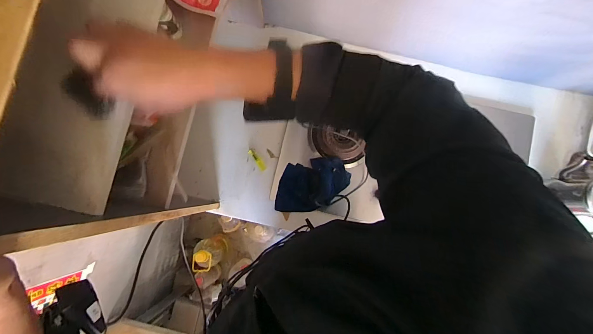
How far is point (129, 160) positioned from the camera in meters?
0.475

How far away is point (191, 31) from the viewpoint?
21.12 inches

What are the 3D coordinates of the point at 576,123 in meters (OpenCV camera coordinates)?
(0.843, -0.131, 0.823)

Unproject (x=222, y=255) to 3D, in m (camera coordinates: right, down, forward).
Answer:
(-0.436, 0.521, 1.606)

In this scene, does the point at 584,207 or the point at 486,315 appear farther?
the point at 584,207

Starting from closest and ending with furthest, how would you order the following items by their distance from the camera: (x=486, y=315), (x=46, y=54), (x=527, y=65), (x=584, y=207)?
(x=486, y=315), (x=46, y=54), (x=584, y=207), (x=527, y=65)

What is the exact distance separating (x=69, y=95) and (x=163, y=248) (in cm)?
120.0

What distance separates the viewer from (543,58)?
737 millimetres

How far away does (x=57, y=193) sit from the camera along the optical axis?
337 mm

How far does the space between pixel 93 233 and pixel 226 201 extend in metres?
0.526

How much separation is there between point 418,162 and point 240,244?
152.2cm

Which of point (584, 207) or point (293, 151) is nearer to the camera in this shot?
point (584, 207)

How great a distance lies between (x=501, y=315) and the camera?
233 mm

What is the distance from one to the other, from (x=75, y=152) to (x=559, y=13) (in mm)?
1017

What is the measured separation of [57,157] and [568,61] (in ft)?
3.640

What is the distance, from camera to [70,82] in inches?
12.98

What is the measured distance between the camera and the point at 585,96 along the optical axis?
79.8 cm

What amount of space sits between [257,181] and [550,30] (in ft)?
2.858

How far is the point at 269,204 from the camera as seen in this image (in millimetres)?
856

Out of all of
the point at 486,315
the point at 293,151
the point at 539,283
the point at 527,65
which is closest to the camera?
the point at 539,283

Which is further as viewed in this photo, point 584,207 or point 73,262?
point 73,262

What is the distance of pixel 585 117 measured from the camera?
81.8 centimetres

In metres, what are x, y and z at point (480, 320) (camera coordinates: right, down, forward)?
(0.166, 0.139, 0.247)
